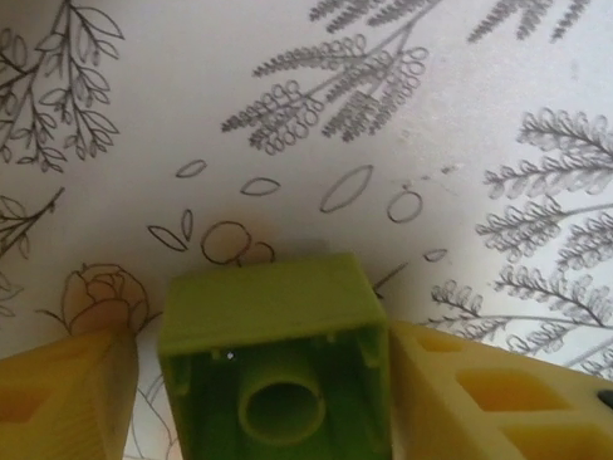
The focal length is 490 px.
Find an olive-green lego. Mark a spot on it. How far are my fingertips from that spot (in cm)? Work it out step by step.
Where the fingertips would meet: pixel (254, 344), depth ≈ 9.4 cm
Olive-green lego: pixel (273, 347), depth ≈ 7.4 cm
Forward = object depth - fingertip depth = 7.4 - 9.4 = -2.0 cm
Right of the fingertips ≈ 0.2 cm
Down from the fingertips ≈ -0.7 cm
Distance = √(forward² + right² + down²) = √((-2.0)² + 0.2² + (-0.7)²) = 2.1 cm
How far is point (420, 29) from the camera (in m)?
0.077
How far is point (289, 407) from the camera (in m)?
0.076
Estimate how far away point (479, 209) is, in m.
0.087
